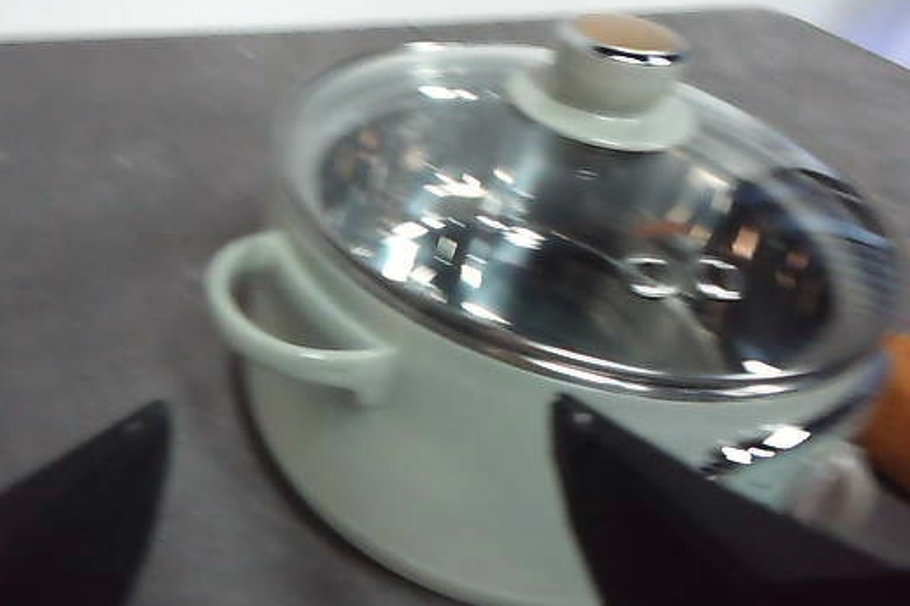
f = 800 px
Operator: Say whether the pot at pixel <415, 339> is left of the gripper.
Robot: no
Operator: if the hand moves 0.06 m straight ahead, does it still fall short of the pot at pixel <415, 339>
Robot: yes
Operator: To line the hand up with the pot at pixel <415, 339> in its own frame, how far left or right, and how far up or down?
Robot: 0.016 m right and 0.033 m down
